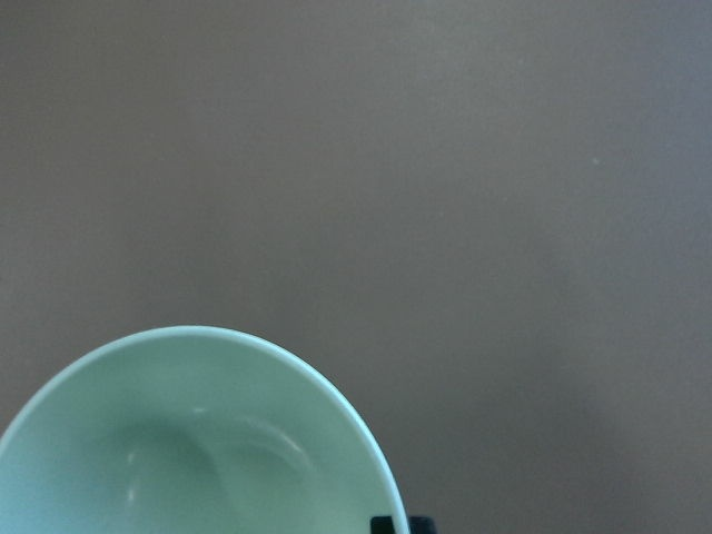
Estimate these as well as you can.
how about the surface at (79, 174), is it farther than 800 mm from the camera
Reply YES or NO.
NO
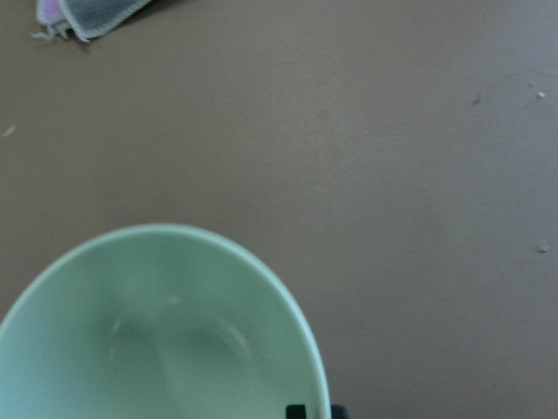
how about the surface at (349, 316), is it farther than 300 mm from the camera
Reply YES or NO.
NO
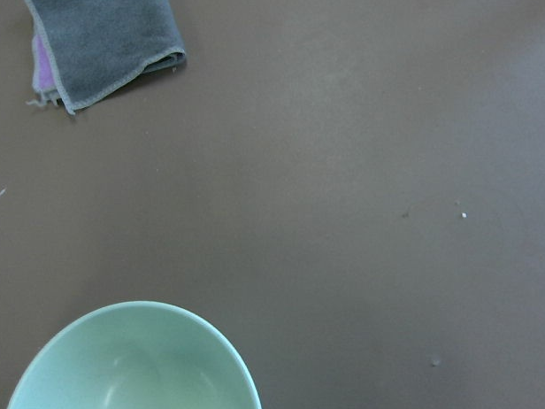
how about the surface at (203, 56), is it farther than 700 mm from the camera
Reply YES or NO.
NO
